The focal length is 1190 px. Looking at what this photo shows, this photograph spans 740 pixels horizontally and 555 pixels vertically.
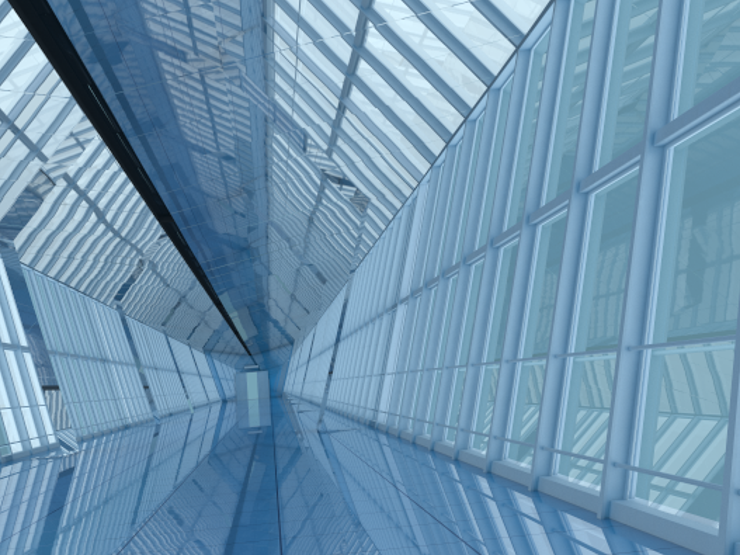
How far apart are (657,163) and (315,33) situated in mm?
4078

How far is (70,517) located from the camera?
35.5 feet

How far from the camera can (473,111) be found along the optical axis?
17.4 metres

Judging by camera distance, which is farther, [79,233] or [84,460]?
[79,233]

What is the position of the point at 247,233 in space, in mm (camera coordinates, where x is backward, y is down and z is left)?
(-24019, -880, 2416)

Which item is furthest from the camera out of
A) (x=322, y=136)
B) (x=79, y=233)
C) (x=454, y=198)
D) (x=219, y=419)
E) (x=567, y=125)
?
(x=219, y=419)

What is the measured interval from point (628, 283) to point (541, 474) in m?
2.37

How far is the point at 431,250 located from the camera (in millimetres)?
19844

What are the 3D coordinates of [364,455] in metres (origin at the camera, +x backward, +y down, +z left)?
(-15.63, 2.09, 0.08)

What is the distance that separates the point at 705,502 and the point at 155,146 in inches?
643

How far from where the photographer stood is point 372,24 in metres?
11.1

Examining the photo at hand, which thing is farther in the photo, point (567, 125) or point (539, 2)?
point (567, 125)

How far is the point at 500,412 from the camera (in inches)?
460

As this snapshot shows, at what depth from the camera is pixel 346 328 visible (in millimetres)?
24151

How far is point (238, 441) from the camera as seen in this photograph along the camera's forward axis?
23058 mm

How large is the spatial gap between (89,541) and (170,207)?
9.80 m

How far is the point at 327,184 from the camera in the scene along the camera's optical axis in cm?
2058

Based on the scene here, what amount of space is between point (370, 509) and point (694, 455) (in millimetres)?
17464

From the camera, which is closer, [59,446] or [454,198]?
[454,198]

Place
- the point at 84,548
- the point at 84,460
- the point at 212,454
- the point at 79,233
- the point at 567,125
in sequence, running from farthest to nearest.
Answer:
the point at 567,125 → the point at 79,233 → the point at 84,460 → the point at 212,454 → the point at 84,548

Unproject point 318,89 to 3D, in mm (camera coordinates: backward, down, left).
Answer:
(-13155, -2060, 575)

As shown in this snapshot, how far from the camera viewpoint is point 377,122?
638 inches

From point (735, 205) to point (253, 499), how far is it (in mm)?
21089
